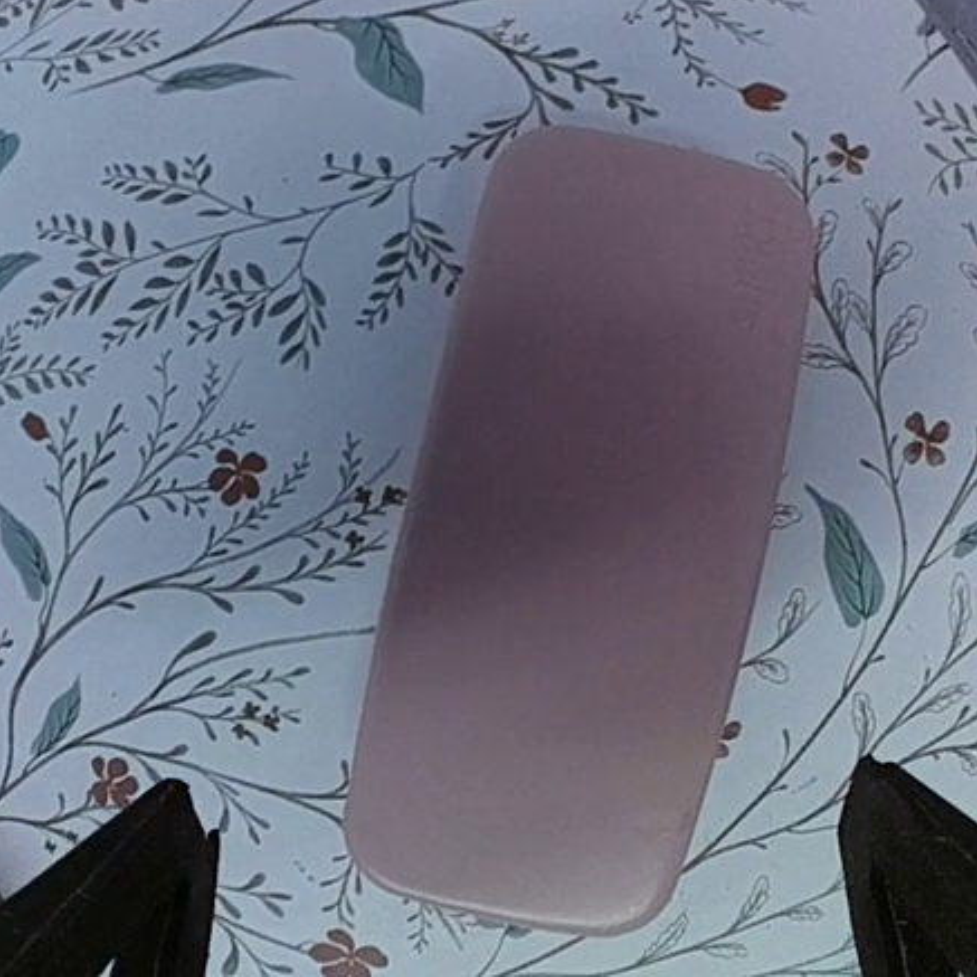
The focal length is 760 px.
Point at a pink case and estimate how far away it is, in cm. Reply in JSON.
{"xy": [562, 640], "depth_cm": 13.8}
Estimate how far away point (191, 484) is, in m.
0.174
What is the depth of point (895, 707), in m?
0.163
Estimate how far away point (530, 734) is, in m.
0.136
